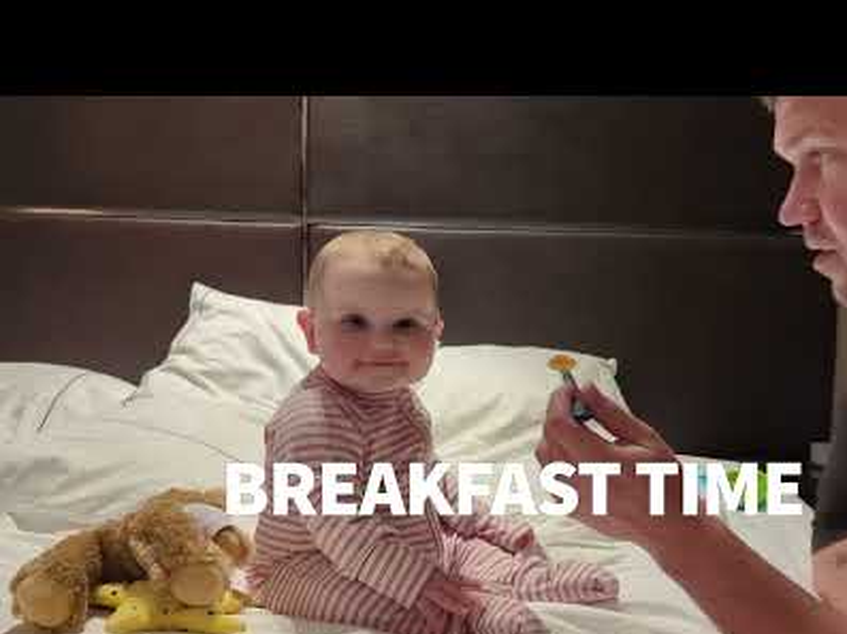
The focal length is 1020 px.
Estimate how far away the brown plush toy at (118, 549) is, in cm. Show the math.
Edge pixels: (10, 582), (250, 544)
Actual span: about 21.8 cm
Apparent span = sqrt((250 - 10)^2 + (582 - 544)^2) = 243 px
Distance = focal length * actual span / apparent span = 1020 * 21.8 / 243 = 91.5 cm
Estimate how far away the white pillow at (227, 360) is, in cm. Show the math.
Edge pixels: (173, 337), (311, 369)
Actual span: about 19.6 cm
Apparent span = sqrt((311 - 173)^2 + (369 - 337)^2) = 142 px
Distance = focal length * actual span / apparent span = 1020 * 19.6 / 142 = 140.8 cm
